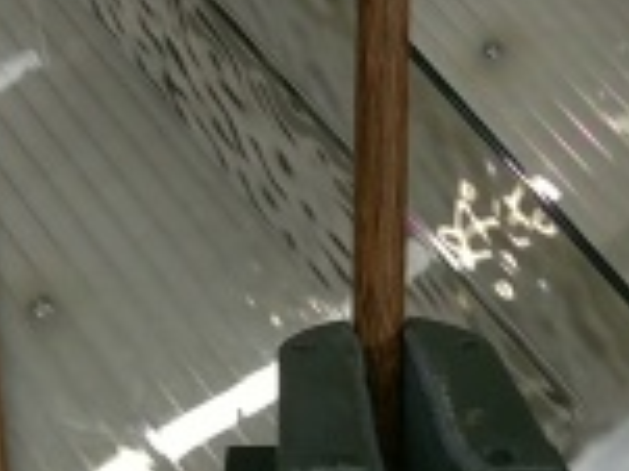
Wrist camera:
The camera depth at point (564, 97) is 33.5 cm.
The range from the camera to point (551, 93) is 33.6 cm.
A string stretched from point (551, 93) to point (127, 264) would measure 16.5 cm.
The camera depth at point (372, 264) is 8.8 cm.
Point (622, 381) appears at a camera distance of 23.4 cm.
